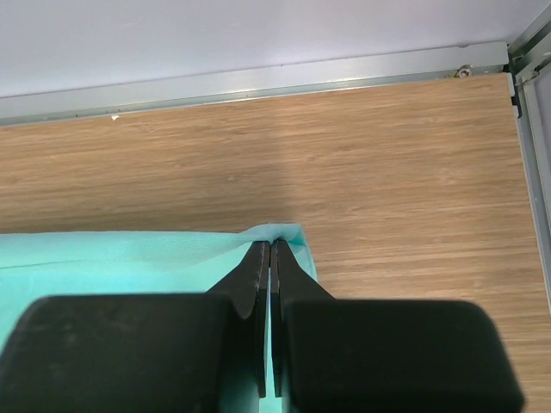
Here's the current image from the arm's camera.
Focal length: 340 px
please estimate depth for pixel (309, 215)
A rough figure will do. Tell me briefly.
About 266 millimetres.
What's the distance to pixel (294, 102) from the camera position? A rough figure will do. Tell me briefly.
Estimated at 280 millimetres.
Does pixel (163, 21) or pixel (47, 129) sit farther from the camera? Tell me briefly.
Probably pixel (47, 129).
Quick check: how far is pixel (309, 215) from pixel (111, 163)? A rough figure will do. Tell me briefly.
roughly 175 millimetres
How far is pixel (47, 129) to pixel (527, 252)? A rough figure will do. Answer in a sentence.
I'd say 408 millimetres.
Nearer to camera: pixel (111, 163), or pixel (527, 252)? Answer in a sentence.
Pixel (527, 252) is in front.
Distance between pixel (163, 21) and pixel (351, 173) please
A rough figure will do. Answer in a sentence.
They're about 182 millimetres apart.
